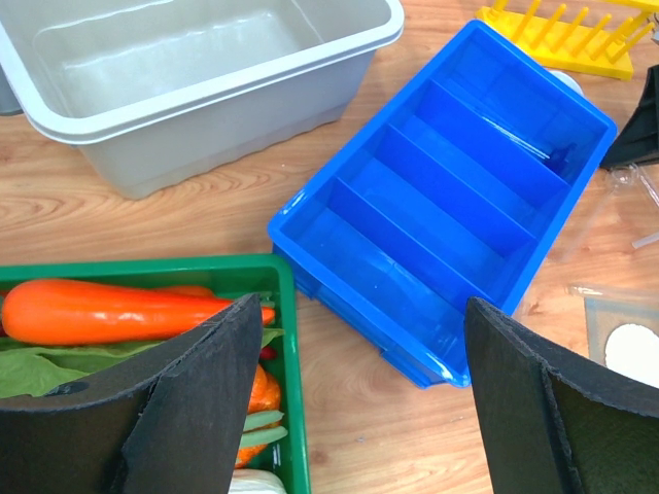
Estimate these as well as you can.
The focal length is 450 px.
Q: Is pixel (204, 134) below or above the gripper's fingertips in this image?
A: Above.
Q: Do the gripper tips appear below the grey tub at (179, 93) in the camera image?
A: Yes.
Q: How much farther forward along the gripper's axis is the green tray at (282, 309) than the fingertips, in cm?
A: About 10.1 centimetres.
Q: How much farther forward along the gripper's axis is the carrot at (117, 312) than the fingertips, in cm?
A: About 7.7 centimetres.
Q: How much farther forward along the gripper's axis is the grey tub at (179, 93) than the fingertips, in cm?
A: About 18.7 centimetres.
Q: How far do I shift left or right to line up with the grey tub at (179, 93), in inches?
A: Left by 4.9 inches.
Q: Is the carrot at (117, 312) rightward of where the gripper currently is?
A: No.
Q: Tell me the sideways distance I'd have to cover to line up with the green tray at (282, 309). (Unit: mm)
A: Left by 64 millimetres.
